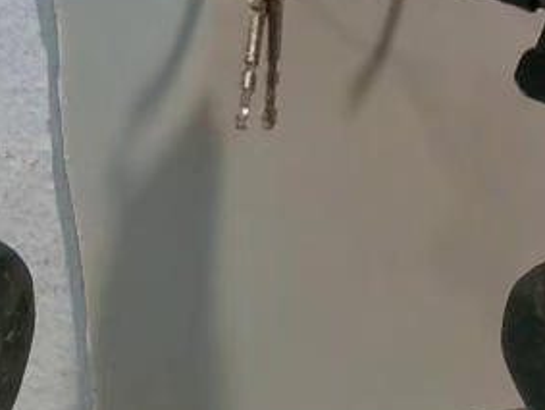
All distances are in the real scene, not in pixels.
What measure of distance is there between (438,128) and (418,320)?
6.5 cm

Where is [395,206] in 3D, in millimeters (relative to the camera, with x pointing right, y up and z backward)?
(40, -1, -256)

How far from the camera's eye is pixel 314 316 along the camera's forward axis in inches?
10.06

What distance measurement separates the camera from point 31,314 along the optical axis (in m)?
0.101

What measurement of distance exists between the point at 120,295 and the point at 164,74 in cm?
6.8

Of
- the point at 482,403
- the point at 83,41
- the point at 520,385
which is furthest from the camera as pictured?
the point at 482,403

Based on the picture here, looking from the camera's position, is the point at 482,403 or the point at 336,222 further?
the point at 482,403

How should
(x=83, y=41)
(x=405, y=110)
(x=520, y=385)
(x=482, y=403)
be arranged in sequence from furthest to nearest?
1. (x=482, y=403)
2. (x=405, y=110)
3. (x=83, y=41)
4. (x=520, y=385)

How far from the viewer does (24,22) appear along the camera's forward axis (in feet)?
0.699

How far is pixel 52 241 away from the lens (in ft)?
0.741

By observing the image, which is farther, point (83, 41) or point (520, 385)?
point (83, 41)

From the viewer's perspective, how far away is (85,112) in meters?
0.221

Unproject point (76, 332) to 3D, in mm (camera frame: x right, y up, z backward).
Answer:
(-59, -39, -233)

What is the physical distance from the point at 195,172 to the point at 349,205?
0.169 feet

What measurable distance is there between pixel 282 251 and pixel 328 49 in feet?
0.210

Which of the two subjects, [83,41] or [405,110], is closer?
[83,41]

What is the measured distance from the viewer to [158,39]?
0.733 ft

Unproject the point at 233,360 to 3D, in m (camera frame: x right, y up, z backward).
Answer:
(-0.012, -0.050, -0.250)

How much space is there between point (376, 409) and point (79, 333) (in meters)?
0.106

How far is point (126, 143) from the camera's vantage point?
0.226 meters

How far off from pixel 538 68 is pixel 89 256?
137mm

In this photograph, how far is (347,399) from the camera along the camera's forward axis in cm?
26.6

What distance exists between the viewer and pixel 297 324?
10.00 inches
